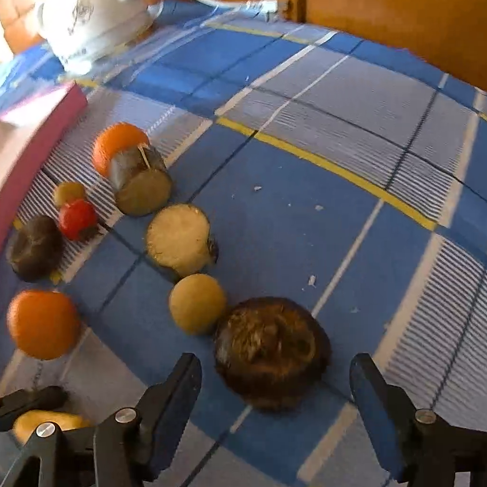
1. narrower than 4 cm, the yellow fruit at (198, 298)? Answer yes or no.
Yes.
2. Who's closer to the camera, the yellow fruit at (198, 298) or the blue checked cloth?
That would be the yellow fruit.
